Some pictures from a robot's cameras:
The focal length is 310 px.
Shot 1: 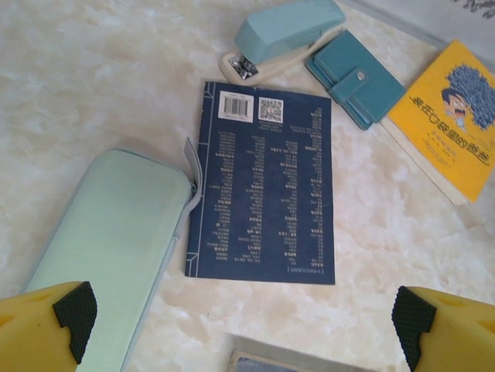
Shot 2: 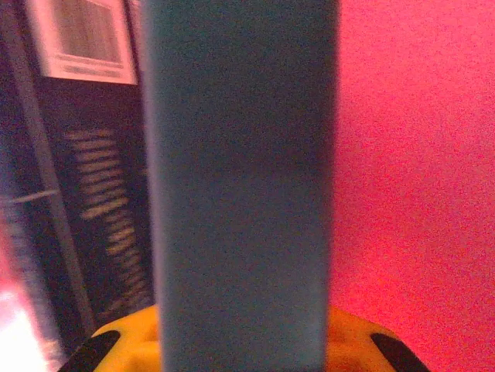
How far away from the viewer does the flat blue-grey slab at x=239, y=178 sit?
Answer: 48 millimetres.
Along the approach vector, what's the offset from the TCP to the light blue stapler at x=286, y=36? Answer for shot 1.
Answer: 234 millimetres.
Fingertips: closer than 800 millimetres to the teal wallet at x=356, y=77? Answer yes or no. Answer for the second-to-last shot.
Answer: Yes.
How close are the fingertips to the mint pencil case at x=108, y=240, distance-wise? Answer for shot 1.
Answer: 141 millimetres.
